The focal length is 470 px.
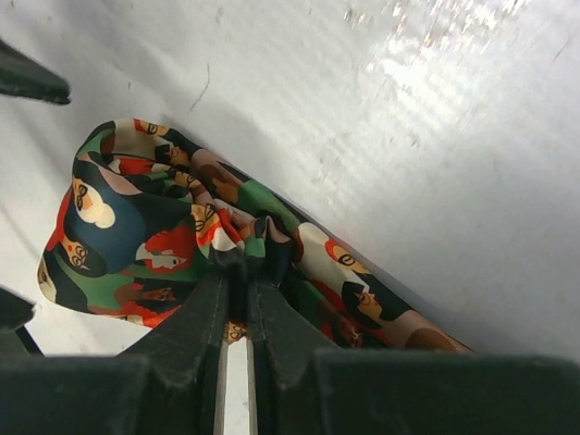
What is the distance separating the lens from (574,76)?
0.294 feet

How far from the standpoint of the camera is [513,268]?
0.108 meters

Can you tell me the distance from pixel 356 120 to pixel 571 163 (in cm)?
4.7

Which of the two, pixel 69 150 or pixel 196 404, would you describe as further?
pixel 69 150

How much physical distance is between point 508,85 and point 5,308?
0.539 feet

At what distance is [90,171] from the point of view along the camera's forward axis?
0.411 ft

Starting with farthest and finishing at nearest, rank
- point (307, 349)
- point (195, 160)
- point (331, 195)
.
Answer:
point (195, 160) → point (331, 195) → point (307, 349)

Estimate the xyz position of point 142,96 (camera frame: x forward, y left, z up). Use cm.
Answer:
(16.7, 5.4, 4.4)

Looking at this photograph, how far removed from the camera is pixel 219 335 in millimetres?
97

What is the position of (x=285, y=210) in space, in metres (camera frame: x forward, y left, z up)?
(0.140, 0.002, 0.002)

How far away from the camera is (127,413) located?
35mm

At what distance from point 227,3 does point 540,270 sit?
0.103 metres

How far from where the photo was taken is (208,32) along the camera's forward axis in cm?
13.7

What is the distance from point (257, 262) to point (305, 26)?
6.2 cm

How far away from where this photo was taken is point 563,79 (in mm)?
91

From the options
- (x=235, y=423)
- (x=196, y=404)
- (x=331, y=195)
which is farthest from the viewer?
(x=235, y=423)

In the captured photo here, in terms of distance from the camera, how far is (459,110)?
0.104 metres

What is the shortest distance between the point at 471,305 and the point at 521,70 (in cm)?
5.4

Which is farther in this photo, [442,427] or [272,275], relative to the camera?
[272,275]

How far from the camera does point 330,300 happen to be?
13.5cm

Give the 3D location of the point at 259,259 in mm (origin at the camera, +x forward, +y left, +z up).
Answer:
(128, 8, -11)

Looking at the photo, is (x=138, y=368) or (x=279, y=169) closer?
(x=138, y=368)
